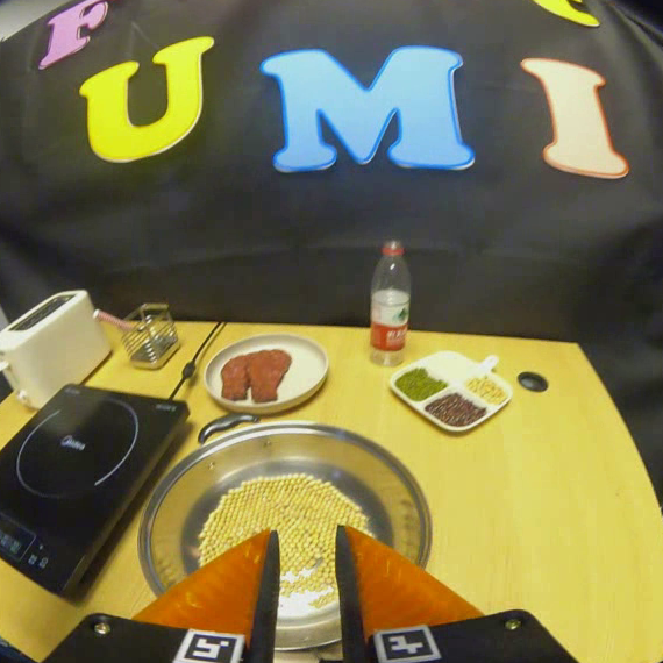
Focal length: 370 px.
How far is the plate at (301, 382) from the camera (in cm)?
63.0
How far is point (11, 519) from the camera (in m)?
0.311
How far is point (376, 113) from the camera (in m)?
0.473
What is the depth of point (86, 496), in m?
0.356
